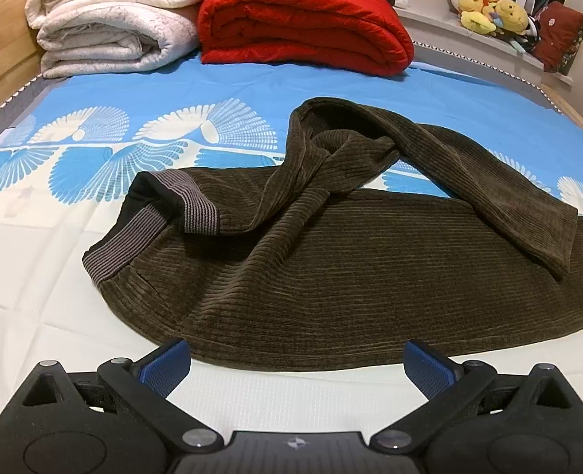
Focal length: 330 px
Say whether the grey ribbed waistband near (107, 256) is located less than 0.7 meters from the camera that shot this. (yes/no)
Yes
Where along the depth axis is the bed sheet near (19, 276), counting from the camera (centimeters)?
34.4 centimeters
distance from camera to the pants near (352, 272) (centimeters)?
38.4 centimeters
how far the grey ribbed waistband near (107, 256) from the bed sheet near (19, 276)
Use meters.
0.166 meters
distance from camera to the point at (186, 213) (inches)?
13.0 inches
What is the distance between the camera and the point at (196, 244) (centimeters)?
38.4 centimeters
